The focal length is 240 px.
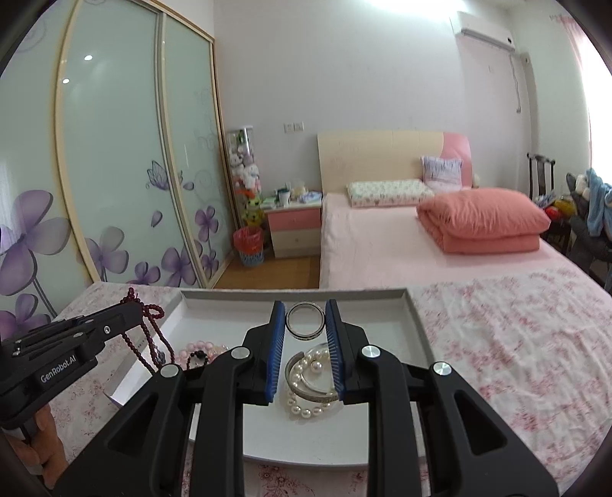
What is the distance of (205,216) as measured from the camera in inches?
68.53

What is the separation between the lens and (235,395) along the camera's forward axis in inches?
2.43

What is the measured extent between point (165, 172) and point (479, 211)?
5.842 ft

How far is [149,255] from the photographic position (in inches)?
44.27

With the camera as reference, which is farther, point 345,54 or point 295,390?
point 345,54

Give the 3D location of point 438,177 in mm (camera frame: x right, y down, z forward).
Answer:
(1159, -615, 1769)

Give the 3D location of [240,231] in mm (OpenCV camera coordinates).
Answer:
(-579, -149, 2031)

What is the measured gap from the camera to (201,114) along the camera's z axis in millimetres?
1604

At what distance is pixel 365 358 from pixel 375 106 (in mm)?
2234

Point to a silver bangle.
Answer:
(302, 363)

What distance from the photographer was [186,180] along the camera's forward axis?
58.29 inches

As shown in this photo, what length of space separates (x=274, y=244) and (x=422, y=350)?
1.880m

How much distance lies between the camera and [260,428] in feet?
0.536

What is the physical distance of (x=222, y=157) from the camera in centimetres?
201.7

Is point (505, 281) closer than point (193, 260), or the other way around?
point (505, 281)

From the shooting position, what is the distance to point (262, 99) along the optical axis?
1.838 metres

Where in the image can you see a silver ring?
(305,320)

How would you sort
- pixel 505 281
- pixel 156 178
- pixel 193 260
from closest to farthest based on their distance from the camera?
pixel 505 281 → pixel 156 178 → pixel 193 260

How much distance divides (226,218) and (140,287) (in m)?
1.791
